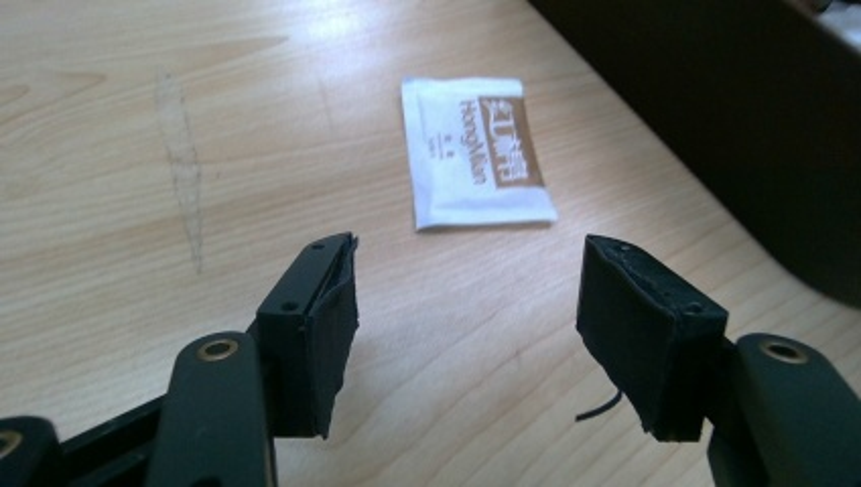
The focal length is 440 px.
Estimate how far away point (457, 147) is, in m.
0.166
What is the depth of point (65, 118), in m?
0.159
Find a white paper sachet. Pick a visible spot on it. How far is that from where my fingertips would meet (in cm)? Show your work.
Where the fingertips would meet: at (468, 272), depth ≈ 11.4 cm
White paper sachet: at (474, 165), depth ≈ 16.1 cm
Ahead = object depth - fingertip depth = 16.1 - 11.4 = 4.7 cm
Right of the fingertips ≈ 0.6 cm
Down from the fingertips ≈ -3.6 cm
Straight-line distance = √(ahead² + right² + down²) = √(4.7² + 0.6² + (-3.6)²) = 6.0 cm
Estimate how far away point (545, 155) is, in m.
0.173
